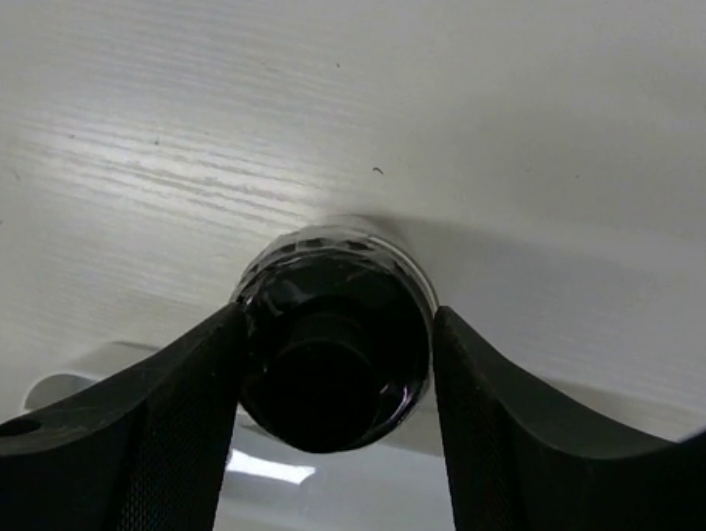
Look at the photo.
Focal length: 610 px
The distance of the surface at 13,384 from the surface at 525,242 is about 237 millimetres.
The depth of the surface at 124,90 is 259 millimetres.
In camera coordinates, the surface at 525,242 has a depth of 259 millimetres.
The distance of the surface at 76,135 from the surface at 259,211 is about 86 millimetres.
